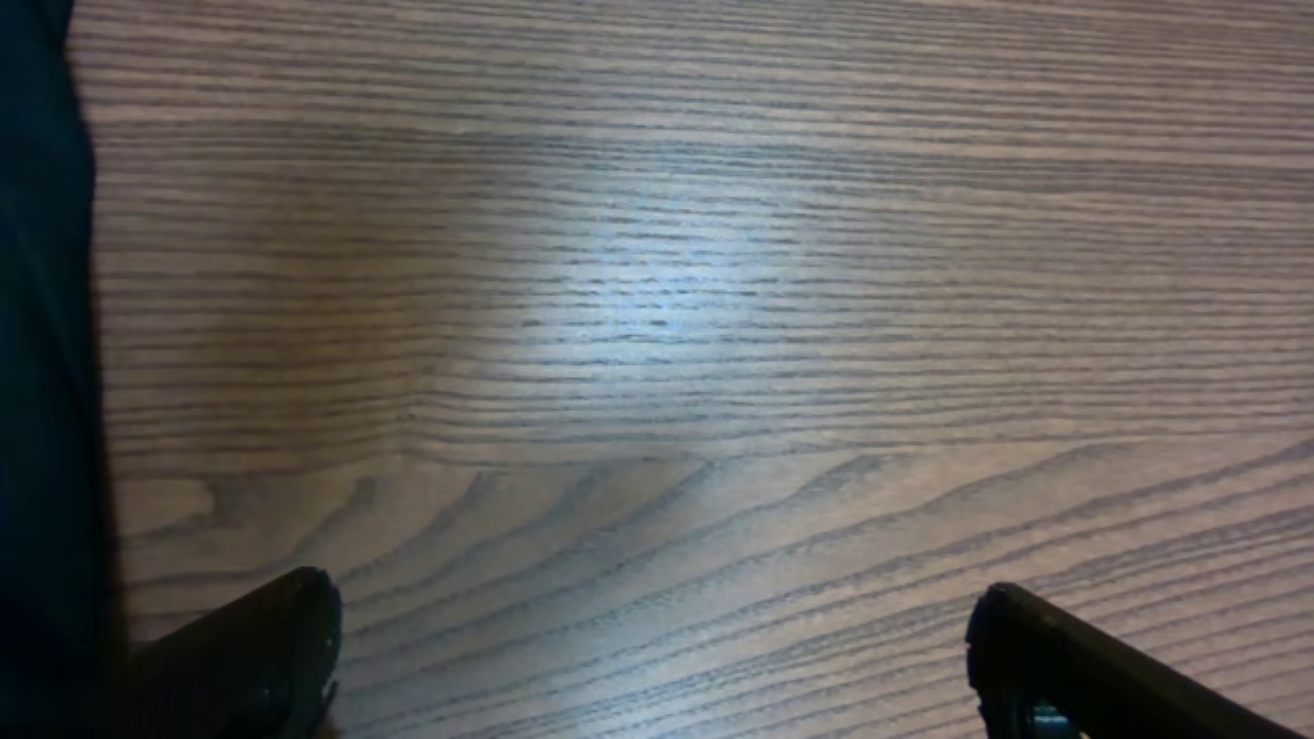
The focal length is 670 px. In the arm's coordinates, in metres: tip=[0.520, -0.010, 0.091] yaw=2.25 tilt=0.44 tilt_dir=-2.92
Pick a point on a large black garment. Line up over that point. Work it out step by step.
Large black garment: at (52, 532)
Spot straight below the gripper: (587, 469)
Error right in the picture: about -0.122 m
Error up in the picture: about -0.008 m
Picture right, in the arm's axes = (cos(yaw), sin(yaw)) = (cos(2.25), sin(2.25)) = (-0.628, 0.778)
Picture up, in the arm's axes = (-sin(yaw), cos(yaw)) = (-0.778, -0.628)
Move = error right * picture right + error up * picture up = -0.122 * (-0.628, 0.778) + (-0.008) * (-0.778, -0.628) = (0.083, -0.090) m
Goal = tip + move = (0.520, -0.010) + (0.083, -0.090) = (0.603, -0.100) m
Distance to move = sqrt(0.083^2 + (-0.090)^2) = 0.122 m
Lined up to begin with (within 0.02 m)? 0.122 >= 0.02, so no
